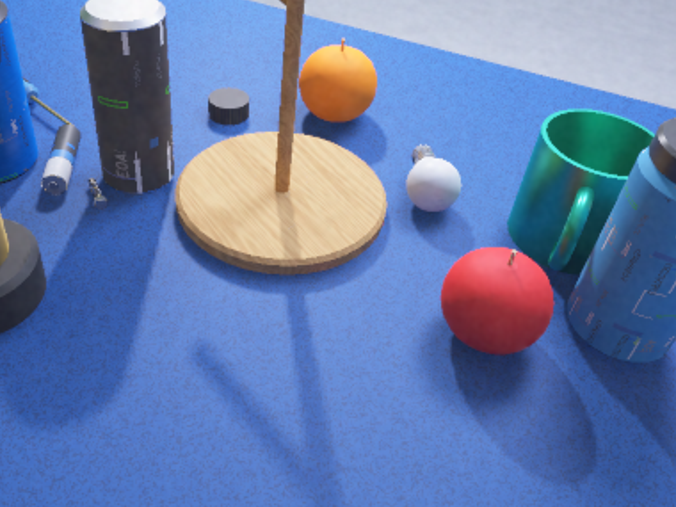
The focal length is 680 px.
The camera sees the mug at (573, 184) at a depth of 0.434 metres.
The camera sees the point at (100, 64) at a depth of 0.411 metres.
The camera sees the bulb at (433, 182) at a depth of 0.481 metres.
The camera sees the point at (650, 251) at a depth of 0.368 metres.
